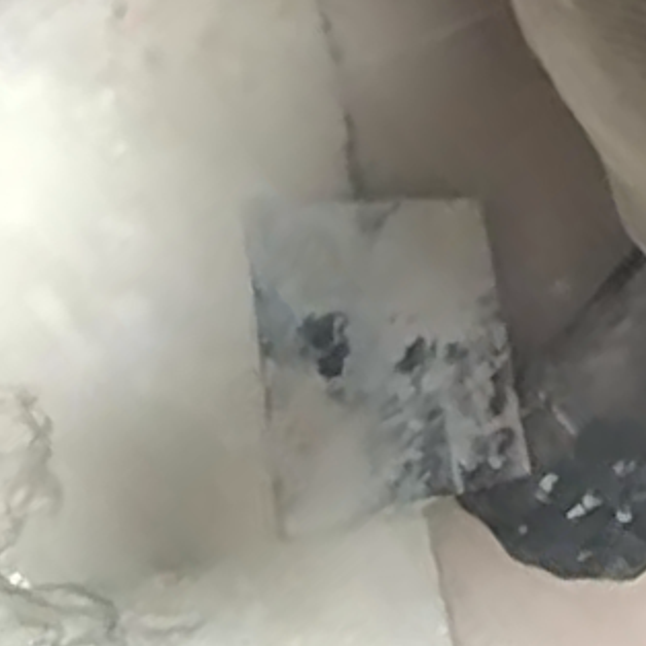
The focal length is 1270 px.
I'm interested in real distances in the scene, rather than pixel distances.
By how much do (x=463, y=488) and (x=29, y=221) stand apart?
0.213 metres

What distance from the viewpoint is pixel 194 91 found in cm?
56.3

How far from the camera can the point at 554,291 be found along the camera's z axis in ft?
1.769

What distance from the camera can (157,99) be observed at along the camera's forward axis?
1.839ft

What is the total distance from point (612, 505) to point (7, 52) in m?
0.326

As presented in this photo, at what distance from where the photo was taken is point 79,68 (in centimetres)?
56.7

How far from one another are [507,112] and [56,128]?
19.7 centimetres

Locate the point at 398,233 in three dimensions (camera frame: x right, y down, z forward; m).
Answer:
(0.031, -0.037, 0.530)

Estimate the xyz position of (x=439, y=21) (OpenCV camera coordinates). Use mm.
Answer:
(53, -136, 583)

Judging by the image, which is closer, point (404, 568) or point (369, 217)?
point (404, 568)

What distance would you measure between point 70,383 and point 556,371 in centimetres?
19.1

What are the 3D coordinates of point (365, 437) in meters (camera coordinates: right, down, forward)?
(0.016, 0.045, 0.497)

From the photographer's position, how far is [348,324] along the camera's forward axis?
516mm

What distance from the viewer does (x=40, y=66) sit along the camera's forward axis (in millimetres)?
567

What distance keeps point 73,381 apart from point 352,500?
0.122 m

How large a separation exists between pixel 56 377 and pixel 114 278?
0.049m

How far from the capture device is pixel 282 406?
1.656ft

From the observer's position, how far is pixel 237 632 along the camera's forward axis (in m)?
0.465

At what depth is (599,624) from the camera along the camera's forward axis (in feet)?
1.627
